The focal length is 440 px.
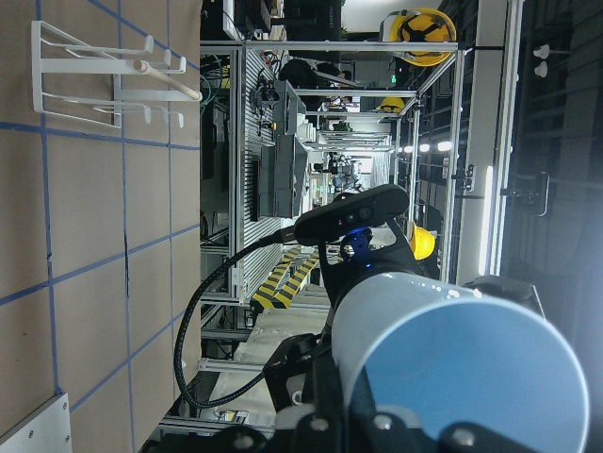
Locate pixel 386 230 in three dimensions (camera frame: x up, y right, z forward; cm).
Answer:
(-0.4, 6.2, 33.3)

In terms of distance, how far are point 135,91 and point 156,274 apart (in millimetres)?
468

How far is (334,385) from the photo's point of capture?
13.7cm

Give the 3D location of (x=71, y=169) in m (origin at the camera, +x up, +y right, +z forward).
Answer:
(0.095, -0.398, 0.739)

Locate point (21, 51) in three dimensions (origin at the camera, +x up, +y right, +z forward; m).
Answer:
(0.245, -0.401, 0.611)

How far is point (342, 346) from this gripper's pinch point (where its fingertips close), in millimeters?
14

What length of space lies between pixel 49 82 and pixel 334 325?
67.6 cm

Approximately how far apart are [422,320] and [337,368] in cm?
6.8

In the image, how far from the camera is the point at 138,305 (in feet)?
3.323

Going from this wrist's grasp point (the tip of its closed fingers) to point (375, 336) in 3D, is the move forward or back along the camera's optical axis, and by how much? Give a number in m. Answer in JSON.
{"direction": "back", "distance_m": 0.020}

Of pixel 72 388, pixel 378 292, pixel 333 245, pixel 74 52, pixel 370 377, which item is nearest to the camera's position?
pixel 378 292

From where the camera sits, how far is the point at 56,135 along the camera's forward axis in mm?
696

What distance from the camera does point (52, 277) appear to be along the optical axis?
2.327 feet

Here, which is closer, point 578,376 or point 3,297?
point 578,376

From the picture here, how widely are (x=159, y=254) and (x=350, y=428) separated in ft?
3.492

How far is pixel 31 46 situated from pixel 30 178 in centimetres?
19.0

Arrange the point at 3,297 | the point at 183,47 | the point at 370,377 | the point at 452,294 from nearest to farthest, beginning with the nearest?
the point at 452,294 → the point at 370,377 → the point at 3,297 → the point at 183,47

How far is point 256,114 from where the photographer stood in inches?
77.93

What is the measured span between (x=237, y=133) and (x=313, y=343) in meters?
1.606

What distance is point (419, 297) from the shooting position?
15.2 cm

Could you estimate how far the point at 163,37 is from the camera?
1.054 metres

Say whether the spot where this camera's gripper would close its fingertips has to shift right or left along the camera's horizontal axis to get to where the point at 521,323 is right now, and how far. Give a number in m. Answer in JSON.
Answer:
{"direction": "right", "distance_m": 0.068}

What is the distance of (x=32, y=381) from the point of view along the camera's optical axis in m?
0.677

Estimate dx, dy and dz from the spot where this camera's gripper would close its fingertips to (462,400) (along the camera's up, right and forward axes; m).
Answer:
(-0.018, 0.057, 0.030)

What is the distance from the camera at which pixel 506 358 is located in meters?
0.174

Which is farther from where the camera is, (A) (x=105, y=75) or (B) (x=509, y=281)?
(A) (x=105, y=75)

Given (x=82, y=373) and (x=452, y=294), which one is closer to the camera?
(x=452, y=294)
